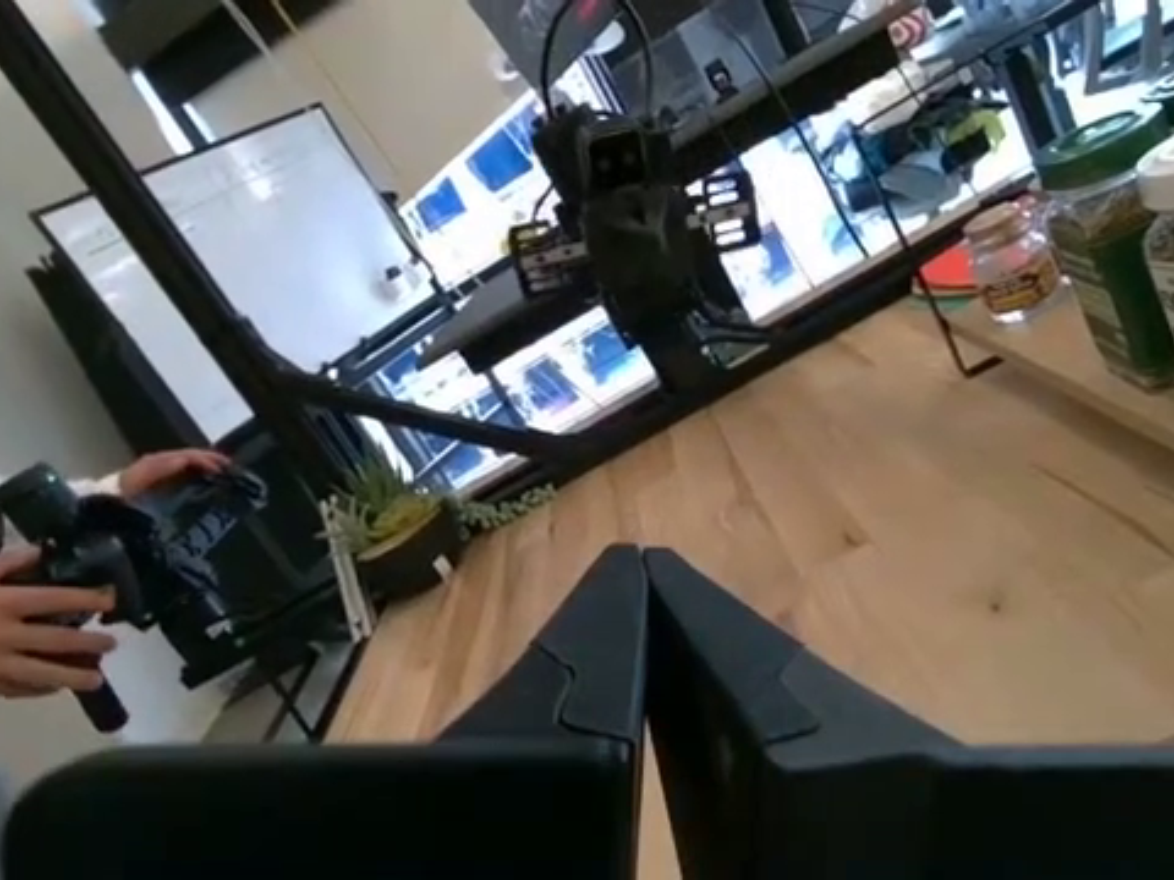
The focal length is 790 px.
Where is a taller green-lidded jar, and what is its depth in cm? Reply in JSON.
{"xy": [1099, 218], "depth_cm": 30.4}
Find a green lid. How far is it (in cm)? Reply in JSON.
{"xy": [1099, 150], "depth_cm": 29.9}
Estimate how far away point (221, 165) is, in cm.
271.5
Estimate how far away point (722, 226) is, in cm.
59.4
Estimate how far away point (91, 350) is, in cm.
255.2
